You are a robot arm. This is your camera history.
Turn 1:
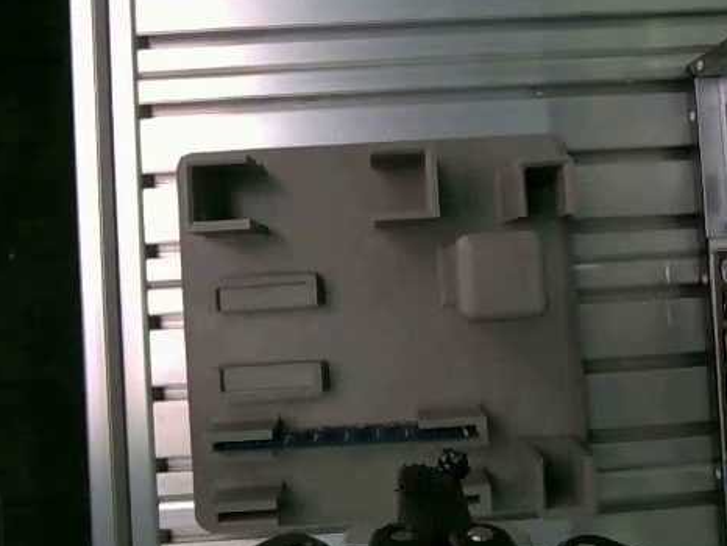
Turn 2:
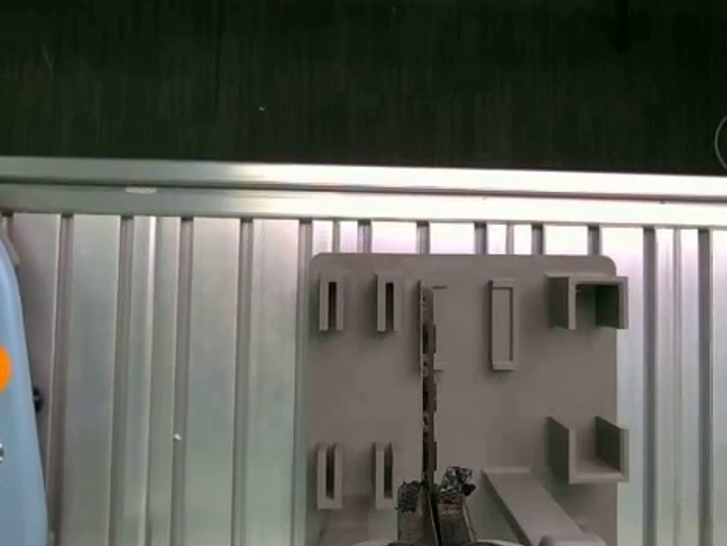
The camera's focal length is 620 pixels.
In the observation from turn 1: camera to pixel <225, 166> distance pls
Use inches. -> 12.4 inches
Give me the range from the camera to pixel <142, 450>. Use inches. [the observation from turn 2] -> 16.3 inches
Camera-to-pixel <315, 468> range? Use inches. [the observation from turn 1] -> 13.6 inches
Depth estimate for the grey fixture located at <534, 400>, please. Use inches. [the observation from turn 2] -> 16.2 inches
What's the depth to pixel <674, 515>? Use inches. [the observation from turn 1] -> 13.7 inches
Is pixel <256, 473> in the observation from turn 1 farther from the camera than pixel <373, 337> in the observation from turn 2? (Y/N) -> N
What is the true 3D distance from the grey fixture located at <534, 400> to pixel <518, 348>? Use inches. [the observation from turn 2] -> 1.4 inches
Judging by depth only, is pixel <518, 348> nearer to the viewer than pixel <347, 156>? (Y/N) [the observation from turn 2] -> Y
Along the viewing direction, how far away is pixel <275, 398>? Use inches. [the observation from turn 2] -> 16.3 inches
